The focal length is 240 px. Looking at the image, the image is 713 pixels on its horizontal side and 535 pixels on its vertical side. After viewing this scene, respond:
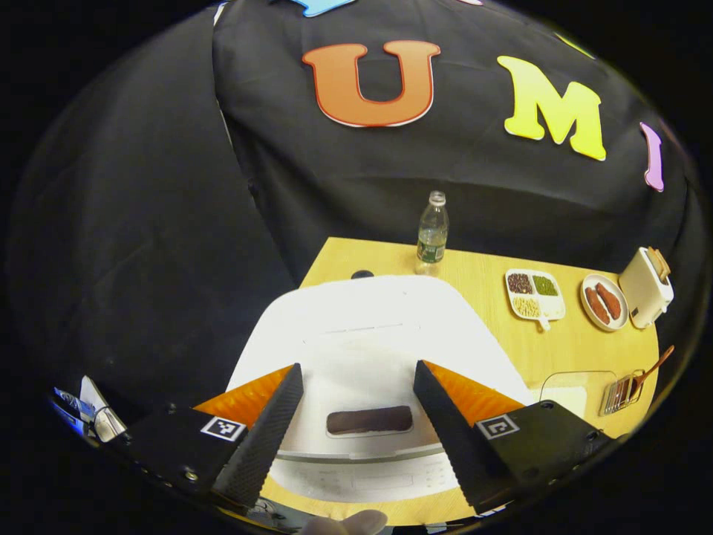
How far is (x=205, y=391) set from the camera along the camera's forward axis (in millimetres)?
641

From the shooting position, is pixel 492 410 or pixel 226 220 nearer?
pixel 492 410

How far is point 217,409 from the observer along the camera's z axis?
0.081 meters

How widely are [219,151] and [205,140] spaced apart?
0.059m

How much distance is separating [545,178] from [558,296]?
1.042 ft

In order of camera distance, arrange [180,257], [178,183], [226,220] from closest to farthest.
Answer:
[178,183]
[180,257]
[226,220]

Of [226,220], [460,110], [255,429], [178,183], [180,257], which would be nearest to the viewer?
[255,429]

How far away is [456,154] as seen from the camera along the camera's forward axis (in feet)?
1.428

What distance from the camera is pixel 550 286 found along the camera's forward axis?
40.8 centimetres

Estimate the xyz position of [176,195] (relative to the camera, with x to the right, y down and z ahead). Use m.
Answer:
(-0.441, -0.198, 0.428)

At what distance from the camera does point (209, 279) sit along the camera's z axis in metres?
0.591

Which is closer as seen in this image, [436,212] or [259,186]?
[436,212]

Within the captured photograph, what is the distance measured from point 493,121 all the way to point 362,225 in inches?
17.73

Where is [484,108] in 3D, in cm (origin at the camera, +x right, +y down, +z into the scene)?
(26.6, -38.5, 33.7)

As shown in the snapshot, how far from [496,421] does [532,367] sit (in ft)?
1.204

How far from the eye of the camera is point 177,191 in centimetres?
42.5

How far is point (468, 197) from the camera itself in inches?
19.52

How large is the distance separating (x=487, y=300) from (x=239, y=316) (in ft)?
2.403

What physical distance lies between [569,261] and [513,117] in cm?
52.7

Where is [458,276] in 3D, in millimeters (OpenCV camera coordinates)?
(223, 23, 484)

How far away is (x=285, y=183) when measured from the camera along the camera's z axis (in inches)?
22.82

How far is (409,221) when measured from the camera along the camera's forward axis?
0.580 meters

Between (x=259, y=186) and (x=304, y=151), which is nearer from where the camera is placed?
(x=304, y=151)
